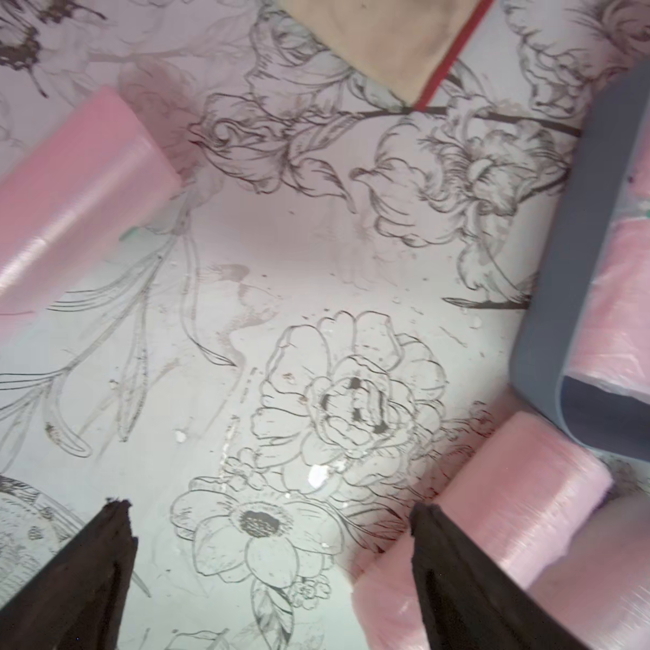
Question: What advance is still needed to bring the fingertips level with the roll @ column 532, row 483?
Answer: roughly 57 millimetres

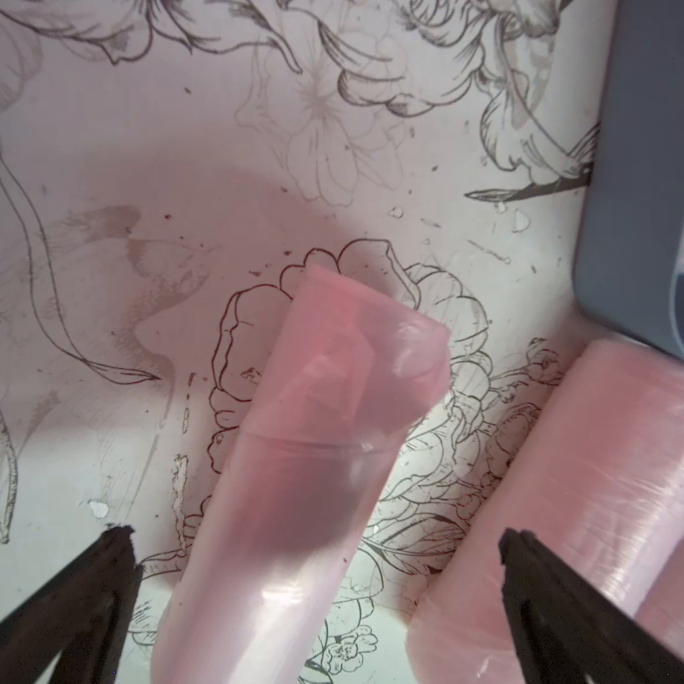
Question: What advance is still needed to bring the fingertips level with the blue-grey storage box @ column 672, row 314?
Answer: roughly 38 millimetres

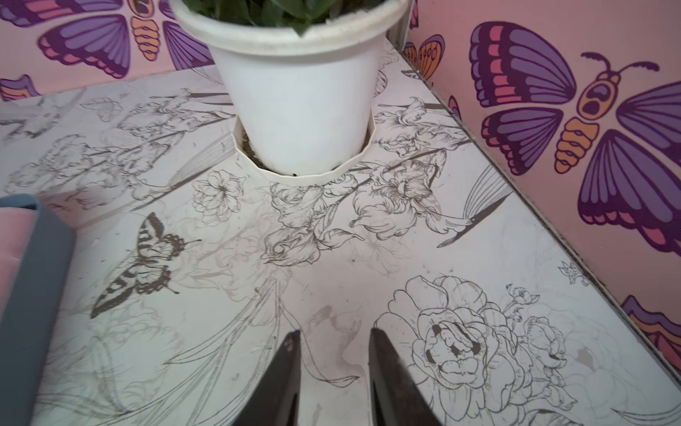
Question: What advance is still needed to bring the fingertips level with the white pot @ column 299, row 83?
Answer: roughly 116 millimetres

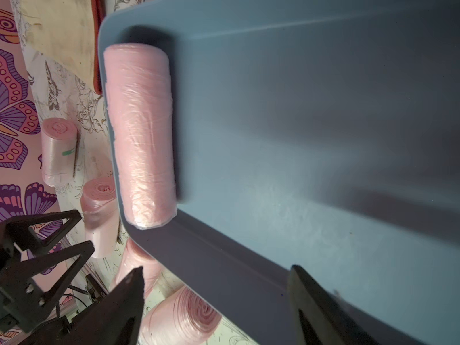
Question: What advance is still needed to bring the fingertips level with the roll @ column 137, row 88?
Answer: roughly 87 millimetres

